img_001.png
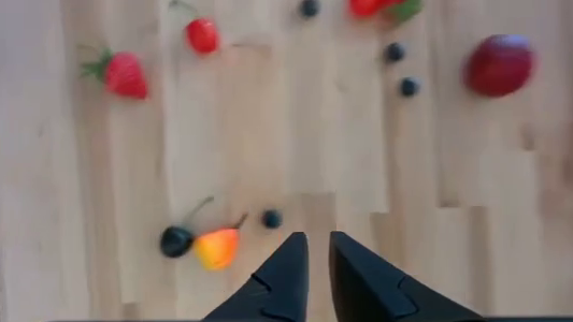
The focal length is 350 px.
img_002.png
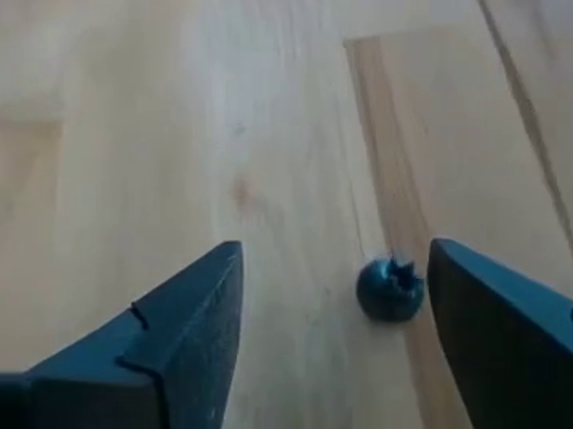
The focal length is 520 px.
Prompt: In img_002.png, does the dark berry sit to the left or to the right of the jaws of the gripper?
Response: right

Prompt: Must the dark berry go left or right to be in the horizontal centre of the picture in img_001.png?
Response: right

